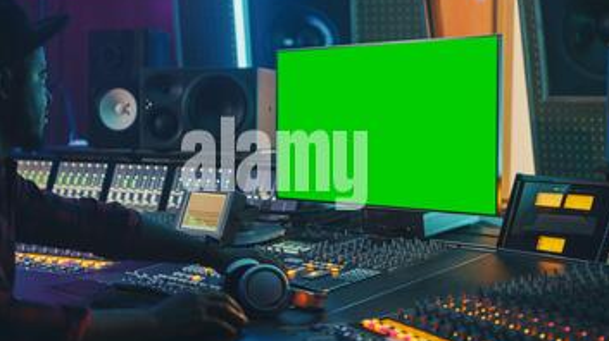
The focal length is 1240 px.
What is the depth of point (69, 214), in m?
2.718
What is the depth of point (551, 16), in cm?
307.8
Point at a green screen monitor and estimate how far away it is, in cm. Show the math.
Pixel: (392, 124)
Edge pixels: (278, 126), (497, 124)
Apparent size = √((497 − 278)² + (126 − 124)²) = 219 px
Physical size ≈ 52.7 cm
Depth = focal length × physical size ÷ apparent size = 1240 × 52.7 ÷ 219 = 298.4 cm
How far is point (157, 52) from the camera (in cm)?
381.1
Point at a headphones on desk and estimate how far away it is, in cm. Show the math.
Pixel: (257, 286)
Edge pixels: (226, 269), (288, 305)
Apparent size = √((288 − 226)² + (305 − 269)²) = 72 px
Physical size ≈ 13.7 cm
Depth = focal length × physical size ÷ apparent size = 1240 × 13.7 ÷ 72 = 235.9 cm
